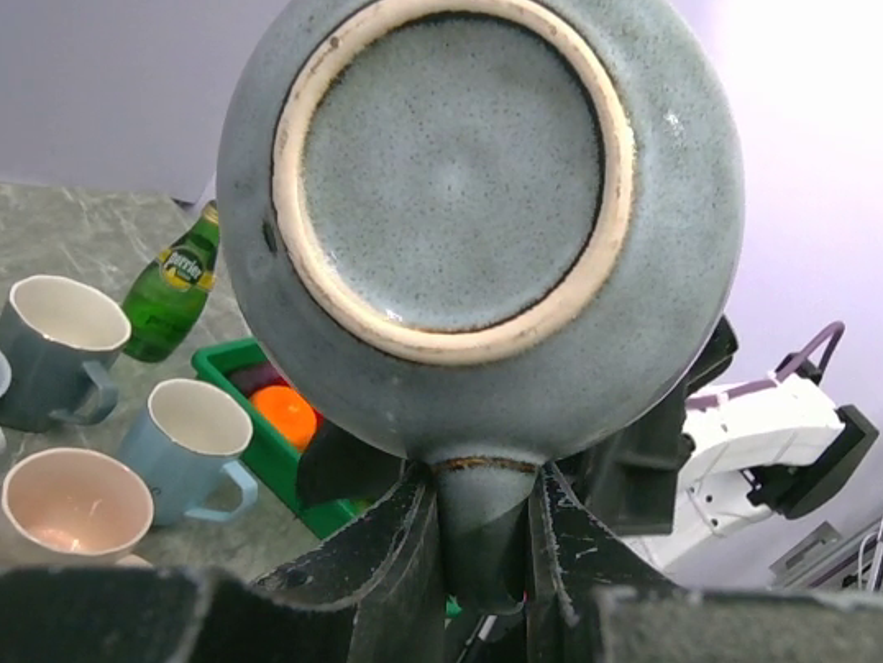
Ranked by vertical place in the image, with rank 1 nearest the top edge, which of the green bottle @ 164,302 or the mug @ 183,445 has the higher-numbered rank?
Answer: the mug
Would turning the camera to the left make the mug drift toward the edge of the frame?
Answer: no
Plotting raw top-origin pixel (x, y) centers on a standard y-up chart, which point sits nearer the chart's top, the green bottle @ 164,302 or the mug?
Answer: the mug
